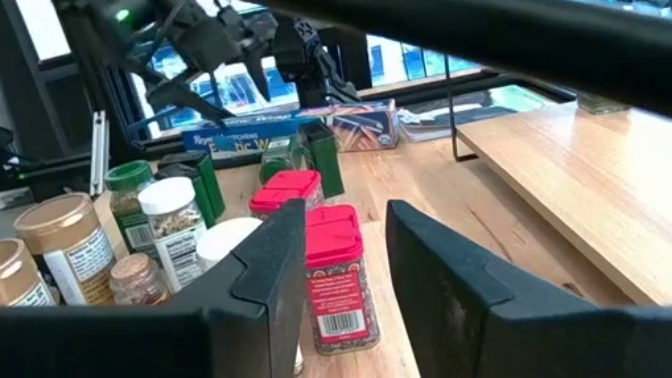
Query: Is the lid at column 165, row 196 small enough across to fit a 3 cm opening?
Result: no
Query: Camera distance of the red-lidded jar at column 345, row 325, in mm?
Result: about 287 mm
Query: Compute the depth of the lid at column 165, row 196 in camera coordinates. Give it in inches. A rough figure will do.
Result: about 14 in
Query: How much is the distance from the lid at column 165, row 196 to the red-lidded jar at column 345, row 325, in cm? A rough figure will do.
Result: about 17 cm
